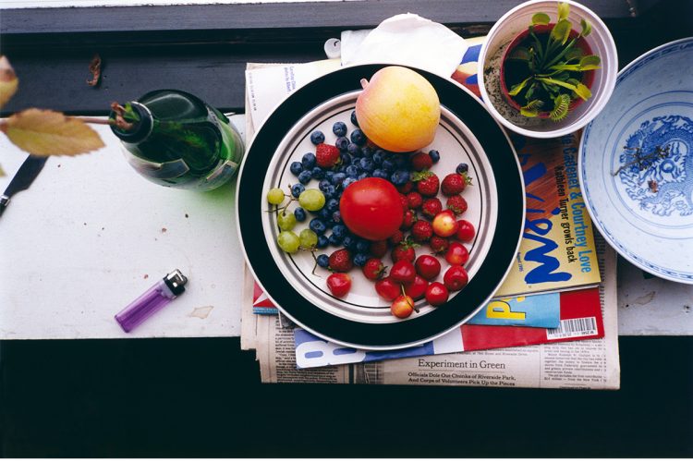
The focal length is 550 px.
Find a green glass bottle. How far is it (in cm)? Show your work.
Position in the image: (179, 140)
Endpoints: (111, 113), (238, 164)
Span in pixels = sqrt((238 - 111)**2 + (164 - 113)**2) = 137 px
Real span ~ 11.3 cm
Distance = focal length * real span / span in pixels = 550 * 11.3 / 137 = 45.4 cm
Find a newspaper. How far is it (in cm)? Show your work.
Position in the image: (449, 365)
Endpoints: (241, 315), (618, 368)
Span in pixels = sqrt((618 - 241)**2 + (368 - 315)**2) = 381 px
Real span ~ 35.6 cm
Distance = focal length * real span / span in pixels = 550 * 35.6 / 381 = 51.4 cm
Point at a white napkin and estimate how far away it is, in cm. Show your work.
Position in the image: (406, 44)
Endpoints: (341, 42), (467, 47)
Span in pixels = sqrt((467 - 341)**2 + (47 - 42)**2) = 126 px
Real span ~ 11.9 cm
Distance = focal length * real span / span in pixels = 550 * 11.9 / 126 = 51.9 cm
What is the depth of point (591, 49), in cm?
46.6
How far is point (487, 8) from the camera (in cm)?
52.5
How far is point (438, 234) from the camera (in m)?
0.499
